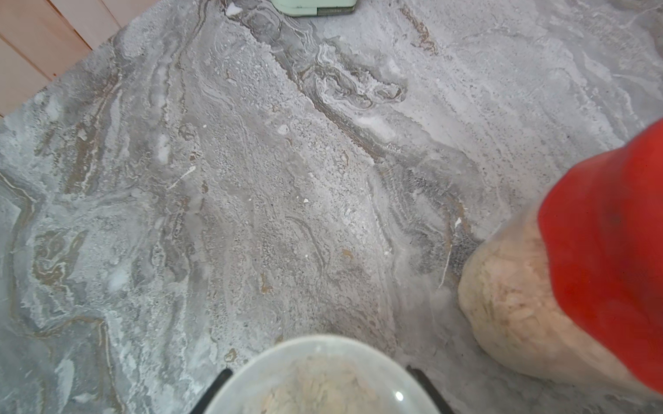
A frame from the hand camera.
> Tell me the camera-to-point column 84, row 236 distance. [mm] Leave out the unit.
237
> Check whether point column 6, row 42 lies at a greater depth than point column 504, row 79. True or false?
True.
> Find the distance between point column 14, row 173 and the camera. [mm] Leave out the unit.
275
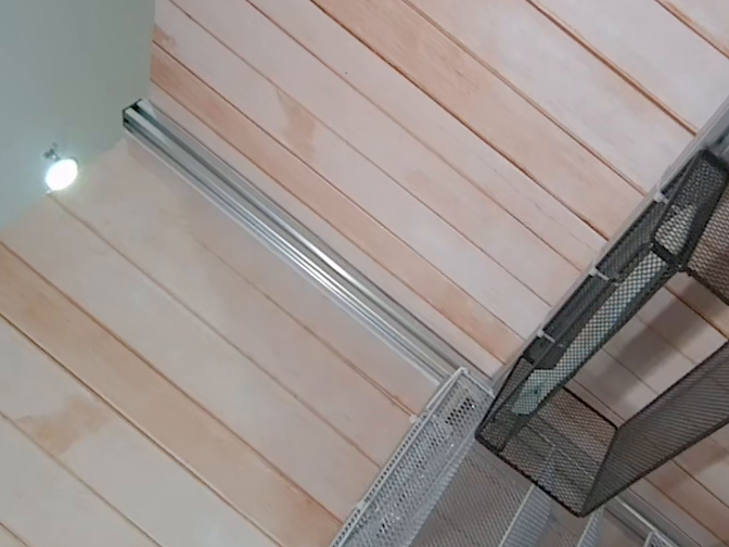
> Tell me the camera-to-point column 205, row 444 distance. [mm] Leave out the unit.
792
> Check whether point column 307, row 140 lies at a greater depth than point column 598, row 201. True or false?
True.
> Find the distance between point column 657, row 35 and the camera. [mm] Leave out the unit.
514
